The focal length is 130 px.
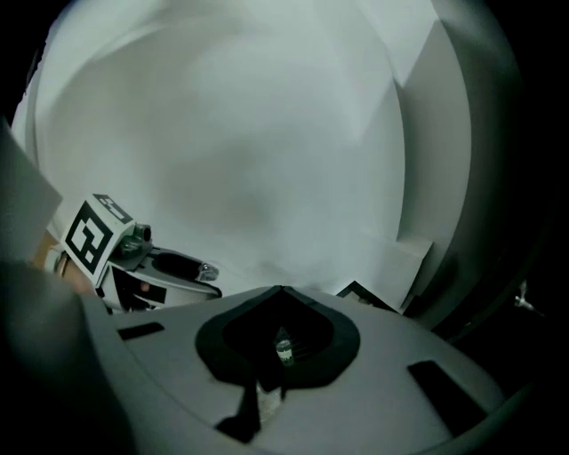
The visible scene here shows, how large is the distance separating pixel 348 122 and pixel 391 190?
240 mm

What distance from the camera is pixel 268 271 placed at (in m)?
0.368

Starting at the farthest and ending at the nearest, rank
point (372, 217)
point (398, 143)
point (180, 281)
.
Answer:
1. point (372, 217)
2. point (398, 143)
3. point (180, 281)

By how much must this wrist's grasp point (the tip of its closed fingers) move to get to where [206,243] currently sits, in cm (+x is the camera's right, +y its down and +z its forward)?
(-16.7, -0.5, 16.7)

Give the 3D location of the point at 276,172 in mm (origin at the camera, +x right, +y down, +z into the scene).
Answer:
(-19, -112, 292)

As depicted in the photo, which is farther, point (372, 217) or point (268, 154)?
point (372, 217)

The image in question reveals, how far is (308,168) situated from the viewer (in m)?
0.323

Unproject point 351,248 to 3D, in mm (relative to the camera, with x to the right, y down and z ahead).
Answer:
(270, 104, 504)

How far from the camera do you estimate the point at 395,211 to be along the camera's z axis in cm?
33.4

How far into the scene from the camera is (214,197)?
9.99 inches

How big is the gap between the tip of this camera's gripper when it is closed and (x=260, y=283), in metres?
0.292

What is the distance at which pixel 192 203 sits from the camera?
9.32 inches

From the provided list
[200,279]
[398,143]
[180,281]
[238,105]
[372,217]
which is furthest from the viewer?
[372,217]

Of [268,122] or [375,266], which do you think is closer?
[268,122]

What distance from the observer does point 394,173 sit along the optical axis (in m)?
0.296

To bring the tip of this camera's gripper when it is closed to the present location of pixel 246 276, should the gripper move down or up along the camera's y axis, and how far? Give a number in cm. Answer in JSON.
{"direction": "down", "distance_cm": 9.4}

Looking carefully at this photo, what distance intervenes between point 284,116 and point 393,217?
0.408 metres

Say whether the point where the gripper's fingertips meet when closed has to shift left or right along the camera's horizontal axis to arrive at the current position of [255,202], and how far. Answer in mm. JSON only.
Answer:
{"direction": "left", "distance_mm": 58}

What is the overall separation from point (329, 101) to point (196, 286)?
1.578 feet

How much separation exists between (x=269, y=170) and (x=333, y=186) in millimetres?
198

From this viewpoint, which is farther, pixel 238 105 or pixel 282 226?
pixel 282 226

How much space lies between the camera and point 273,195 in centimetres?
30.7

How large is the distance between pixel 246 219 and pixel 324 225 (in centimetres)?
23.7

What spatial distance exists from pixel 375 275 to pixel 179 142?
2.404 ft

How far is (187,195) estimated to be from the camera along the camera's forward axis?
227 mm

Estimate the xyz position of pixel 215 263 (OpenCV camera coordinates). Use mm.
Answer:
(-166, 98, 296)

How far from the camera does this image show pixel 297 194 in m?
0.332
